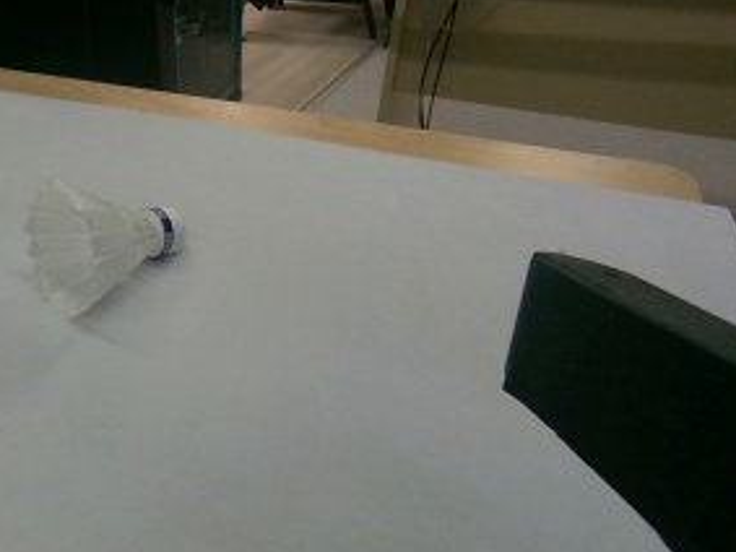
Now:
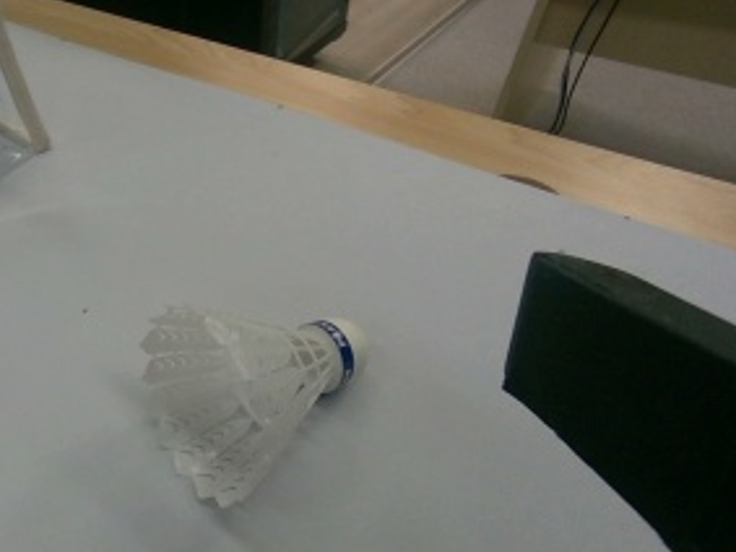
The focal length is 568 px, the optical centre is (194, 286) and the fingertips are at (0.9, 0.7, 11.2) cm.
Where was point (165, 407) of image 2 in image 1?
[47, 279]
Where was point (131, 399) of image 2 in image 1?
[24, 279]
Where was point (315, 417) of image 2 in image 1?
[150, 271]
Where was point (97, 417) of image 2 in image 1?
out of view
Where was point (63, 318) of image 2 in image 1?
out of view
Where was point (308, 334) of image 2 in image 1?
[142, 214]
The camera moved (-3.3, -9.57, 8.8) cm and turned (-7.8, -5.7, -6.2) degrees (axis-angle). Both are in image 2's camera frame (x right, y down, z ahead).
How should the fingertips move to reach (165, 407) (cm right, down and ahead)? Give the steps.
In image 1: (47, 279)
Lens distortion: small
Corrected for the turn = (47, 279) rotated by (7.8, 5.7, 6.2) degrees = (110, 189)
Shift in y = 189 - 407 = -218 px
Pixels from centre = 189 - 286 = -97 px
Depth = (focal length · move down - pixels from centre · move ahead) / shift = (568 · (-9.57) - (-97) · 8.8) / (-218) = (-5435.76 - (-853.6)) / (-218) = -4582.16 / (-218) = 21.0 cm
Right of the camera = (x - centre x) · depth / focal length = (165 - 194) · 21.0 / 568 = -1.1 cm
Down from the camera = (y - centre y) · depth / focal length = (407 - 286) · 21.0 / 568 = 4.5 cm
Offset = (right, down, depth) - fingertips = (-1.1, 4.5, 21.0) - (0.9, 0.7, 11.2) = (-2.0, 3.8, 9.8) cm
Would closing now pinch that exact spot? no
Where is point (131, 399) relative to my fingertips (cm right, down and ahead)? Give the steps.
In image 1: (24, 279)
Lens distortion: small
Corrected for the turn = (24, 279) rotated by (7.8, 5.7, 6.2) degrees = (88, 187)
Shift in y = 187 - 399 = -212 px
Pixels from centre = 187 - 286 = -99 px
Depth = (focal length · move down - pixels from centre · move ahead) / shift = (568 · (-9.57) - (-99) · 8.8) / (-212) = (-5435.76 - (-871.2)) / (-212) = -4564.56 / (-212) = 21.5 cm
Right of the camera = (x - centre x) · depth / focal length = (131 - 194) · 21.5 / 568 = -2.4 cm
Down from the camera = (y - centre y) · depth / focal length = (399 - 286) · 21.5 / 568 = 4.3 cm
Offset = (right, down, depth) - fingertips = (-2.4, 4.3, 21.5) - (0.9, 0.7, 11.2) = (-3.3, 3.6, 10.3) cm
Would closing now pinch that exact spot? no
